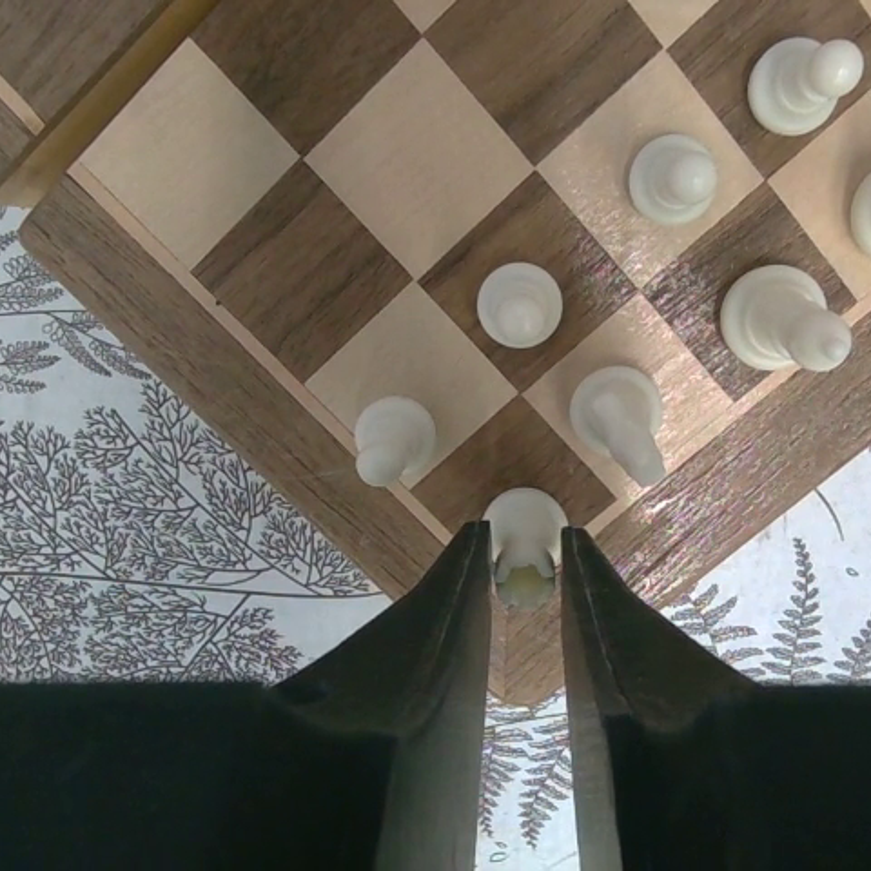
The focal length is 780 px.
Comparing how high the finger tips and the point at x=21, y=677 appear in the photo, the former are higher.
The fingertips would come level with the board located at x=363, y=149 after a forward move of 5.1 cm.
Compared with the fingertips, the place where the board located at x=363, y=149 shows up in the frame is higher.
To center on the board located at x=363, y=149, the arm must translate left.
